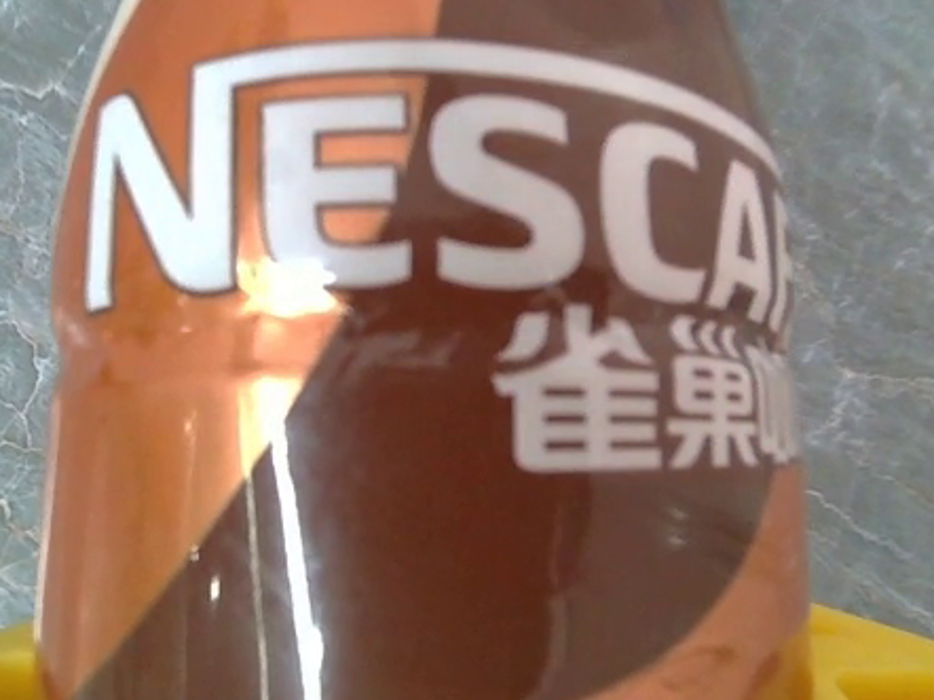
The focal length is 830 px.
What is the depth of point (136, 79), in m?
0.062
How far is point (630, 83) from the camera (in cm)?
6.3
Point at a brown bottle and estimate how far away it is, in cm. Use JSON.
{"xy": [425, 485], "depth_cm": 5.1}
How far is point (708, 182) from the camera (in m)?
0.066
